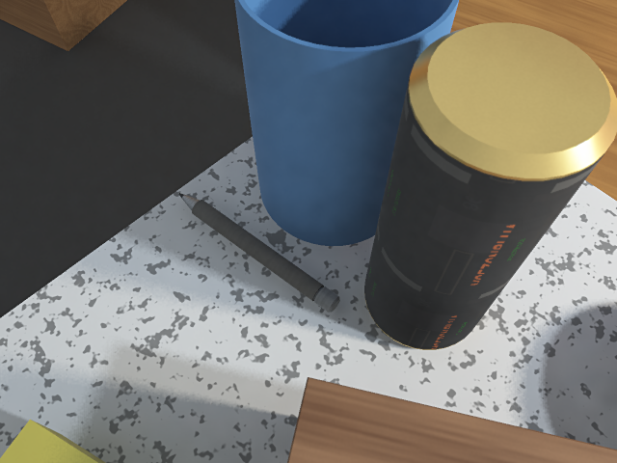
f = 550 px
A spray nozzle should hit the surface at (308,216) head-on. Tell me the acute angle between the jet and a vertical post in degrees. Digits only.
90
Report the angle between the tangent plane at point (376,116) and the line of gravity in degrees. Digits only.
0
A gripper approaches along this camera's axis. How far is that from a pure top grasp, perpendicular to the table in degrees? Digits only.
30
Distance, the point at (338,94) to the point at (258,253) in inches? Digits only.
4.0
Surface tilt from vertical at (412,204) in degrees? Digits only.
0
